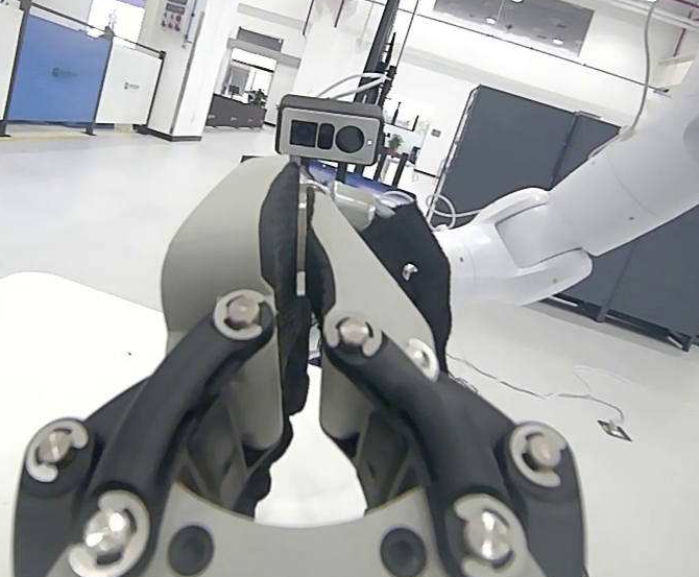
lens-to-spot at [551, 0] distance	6659 millimetres
more remote of the spot at [329, 136] and the spot at [5, 428]	the spot at [5, 428]
Distance (the spot at [556, 78], the spot at [551, 0])	1143 millimetres
farthest of the spot at [556, 78] and the spot at [139, 345]	the spot at [556, 78]
